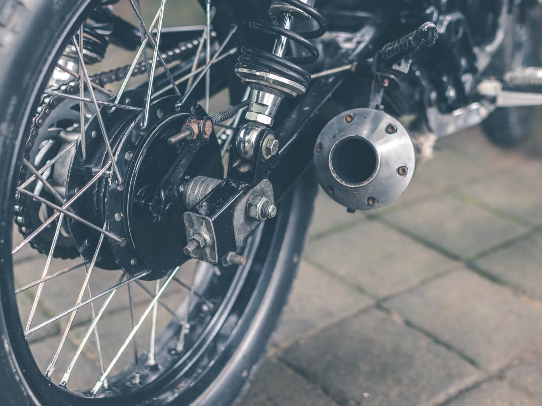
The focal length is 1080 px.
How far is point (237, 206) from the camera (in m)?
0.961
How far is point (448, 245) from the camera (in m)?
1.487
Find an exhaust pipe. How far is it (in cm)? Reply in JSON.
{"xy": [364, 158], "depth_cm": 106.5}
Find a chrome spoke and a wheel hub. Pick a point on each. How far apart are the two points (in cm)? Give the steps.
Chrome spoke: pixel (156, 52), depth ≈ 99.1 cm
Wheel hub: pixel (136, 187), depth ≈ 95.7 cm
Offset across the image ≈ 12.4 cm
Depth offset = 99.1 - 95.7 = 3.4 cm
Total distance = √(offset across the image² + depth offset²) = √(12.4² + 3.4²) = 12.9 cm
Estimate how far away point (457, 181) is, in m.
1.716
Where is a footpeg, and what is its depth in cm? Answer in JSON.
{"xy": [529, 88], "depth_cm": 134.1}
